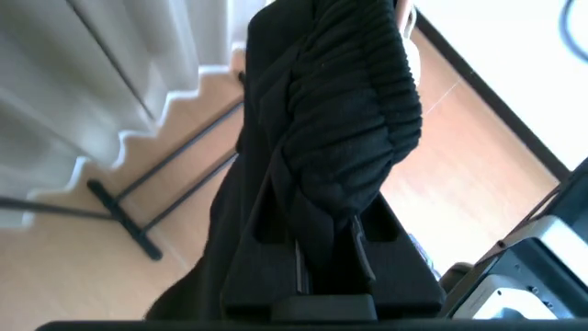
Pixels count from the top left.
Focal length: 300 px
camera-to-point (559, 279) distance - 1.4 feet
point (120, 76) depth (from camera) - 2.9 feet
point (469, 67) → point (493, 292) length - 5.0 feet
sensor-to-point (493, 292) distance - 1.4 feet
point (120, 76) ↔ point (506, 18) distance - 5.2 feet
